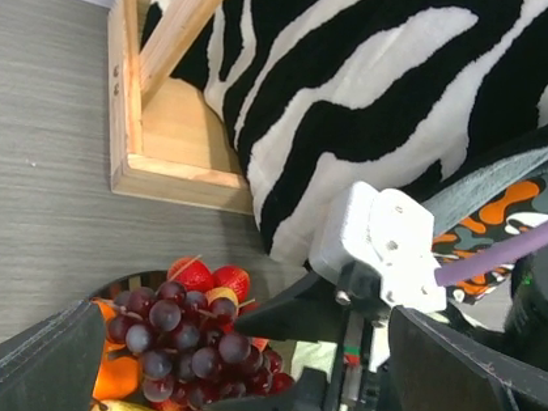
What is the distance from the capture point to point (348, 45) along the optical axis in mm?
450

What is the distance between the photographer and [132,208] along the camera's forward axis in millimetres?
518

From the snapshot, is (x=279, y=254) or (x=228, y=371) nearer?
(x=228, y=371)

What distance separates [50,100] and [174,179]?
15.3cm

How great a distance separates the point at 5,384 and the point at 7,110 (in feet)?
1.54

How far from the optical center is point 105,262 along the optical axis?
47.5 centimetres

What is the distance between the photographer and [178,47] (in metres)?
0.48

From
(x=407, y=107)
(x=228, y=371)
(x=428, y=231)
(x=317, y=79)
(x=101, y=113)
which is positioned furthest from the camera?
(x=101, y=113)

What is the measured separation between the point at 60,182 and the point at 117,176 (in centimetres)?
5.3

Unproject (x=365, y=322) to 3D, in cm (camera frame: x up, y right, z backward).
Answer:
(-5.6, 4.3, -24.3)

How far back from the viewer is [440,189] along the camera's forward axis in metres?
0.35

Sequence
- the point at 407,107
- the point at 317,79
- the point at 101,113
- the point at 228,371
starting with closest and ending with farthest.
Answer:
the point at 228,371
the point at 407,107
the point at 317,79
the point at 101,113

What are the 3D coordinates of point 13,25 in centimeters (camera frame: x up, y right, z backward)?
(18.6, -27.0, -53.6)

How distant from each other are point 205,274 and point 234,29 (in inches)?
11.05

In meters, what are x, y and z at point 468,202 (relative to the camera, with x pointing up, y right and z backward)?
(0.002, 0.135, -0.363)

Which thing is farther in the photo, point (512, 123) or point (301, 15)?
point (301, 15)

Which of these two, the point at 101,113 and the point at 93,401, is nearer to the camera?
the point at 93,401

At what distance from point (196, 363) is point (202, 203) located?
0.26m

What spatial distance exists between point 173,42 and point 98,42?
0.16 metres

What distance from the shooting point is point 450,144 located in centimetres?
38.0

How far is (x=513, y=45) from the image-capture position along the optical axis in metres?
0.34

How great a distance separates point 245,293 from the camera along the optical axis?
1.510ft

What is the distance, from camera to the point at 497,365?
0.317 ft
